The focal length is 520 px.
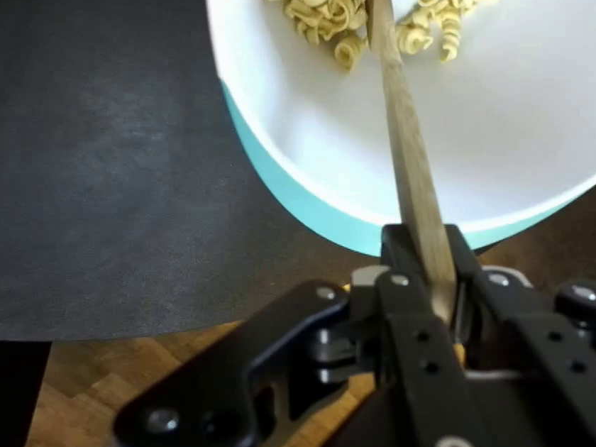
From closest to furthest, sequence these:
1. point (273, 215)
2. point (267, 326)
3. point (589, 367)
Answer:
point (589, 367)
point (267, 326)
point (273, 215)

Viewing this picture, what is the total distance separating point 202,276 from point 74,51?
0.719 ft

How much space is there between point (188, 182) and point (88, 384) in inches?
53.99

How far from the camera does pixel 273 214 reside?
0.474 m

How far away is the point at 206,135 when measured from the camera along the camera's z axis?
42.3 cm

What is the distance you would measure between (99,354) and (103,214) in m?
1.241

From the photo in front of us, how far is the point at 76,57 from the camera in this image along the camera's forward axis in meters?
0.375

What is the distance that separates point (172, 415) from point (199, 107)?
350 millimetres

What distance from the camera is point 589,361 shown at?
0.289ft

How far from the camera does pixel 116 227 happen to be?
450mm

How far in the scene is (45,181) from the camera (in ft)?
1.368

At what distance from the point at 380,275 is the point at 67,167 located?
1.146ft

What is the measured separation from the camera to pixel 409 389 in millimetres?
83

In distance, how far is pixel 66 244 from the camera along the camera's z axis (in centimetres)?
44.9

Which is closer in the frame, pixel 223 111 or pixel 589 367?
pixel 589 367

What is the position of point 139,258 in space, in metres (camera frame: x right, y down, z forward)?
(-0.139, 0.031, 0.470)

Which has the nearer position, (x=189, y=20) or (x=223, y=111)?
(x=189, y=20)

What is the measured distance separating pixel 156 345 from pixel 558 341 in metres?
1.578

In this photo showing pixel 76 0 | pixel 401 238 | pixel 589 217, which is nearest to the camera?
pixel 401 238

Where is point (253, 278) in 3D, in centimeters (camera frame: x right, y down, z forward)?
(-4.2, 5.3, 50.7)

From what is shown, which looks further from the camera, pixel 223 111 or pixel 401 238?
pixel 223 111

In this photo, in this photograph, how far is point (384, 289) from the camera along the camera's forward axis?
4.88 inches

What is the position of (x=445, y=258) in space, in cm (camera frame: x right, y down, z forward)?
(4.1, 1.0, 14.2)
